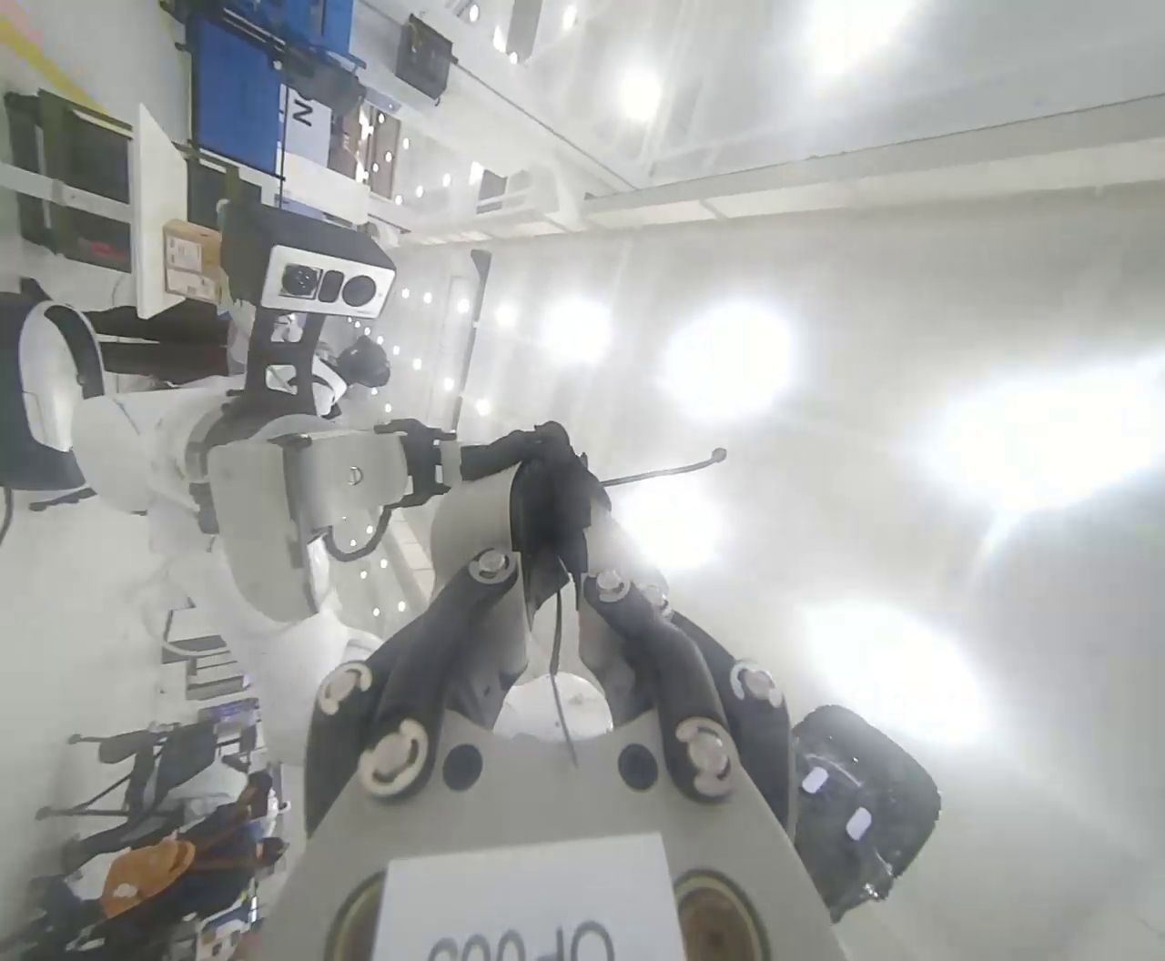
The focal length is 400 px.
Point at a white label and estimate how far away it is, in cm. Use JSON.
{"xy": [601, 899], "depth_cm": 4.9}
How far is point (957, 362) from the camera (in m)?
3.239
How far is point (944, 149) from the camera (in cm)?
300.2
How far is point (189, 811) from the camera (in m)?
2.682
